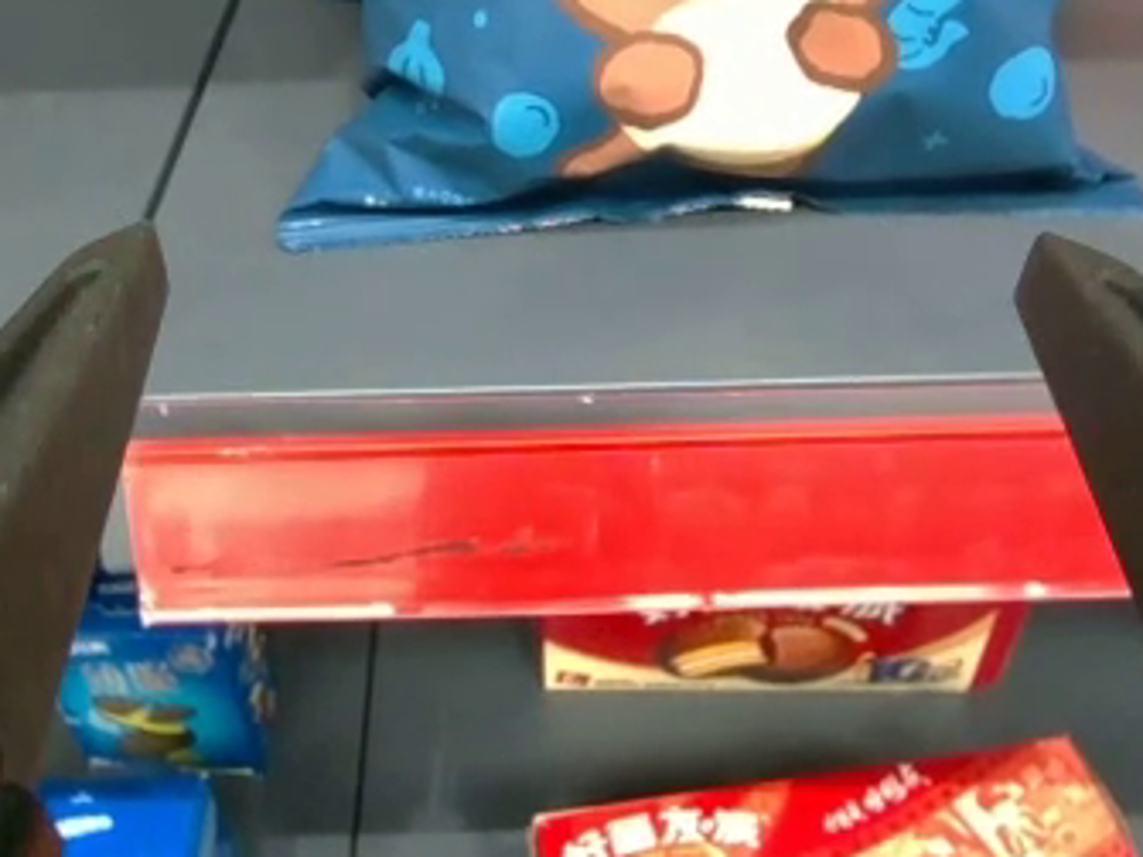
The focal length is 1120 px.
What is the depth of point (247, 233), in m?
0.284
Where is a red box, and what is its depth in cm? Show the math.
Location: (984, 824)
Endpoints: (547, 816), (1120, 816)
Size in pixels = 1120 - 547 = 573 px
True size ~ 24.5 cm
Distance = focal length * true size / size in pixels = 1120 * 24.5 / 573 = 47.9 cm
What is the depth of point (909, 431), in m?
0.233
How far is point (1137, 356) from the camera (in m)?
0.101
